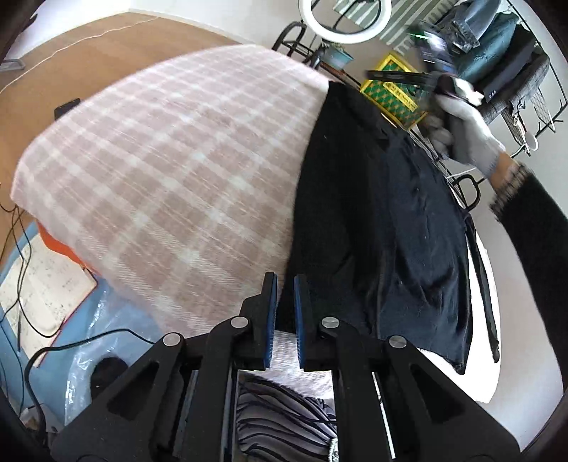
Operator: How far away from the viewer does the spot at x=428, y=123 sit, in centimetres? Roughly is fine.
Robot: 25 centimetres or so.
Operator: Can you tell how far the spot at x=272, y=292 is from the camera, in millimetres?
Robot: Depth: 106 millimetres.
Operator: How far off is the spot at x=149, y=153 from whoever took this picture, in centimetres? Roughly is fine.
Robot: The camera is 16 centimetres from the spot at x=149, y=153.
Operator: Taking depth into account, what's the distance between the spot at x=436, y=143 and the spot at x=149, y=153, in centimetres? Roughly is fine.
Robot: Just about 36 centimetres.
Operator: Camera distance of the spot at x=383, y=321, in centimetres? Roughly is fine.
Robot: Somewhere near 17 centimetres.
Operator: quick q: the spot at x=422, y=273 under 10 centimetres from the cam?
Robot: No
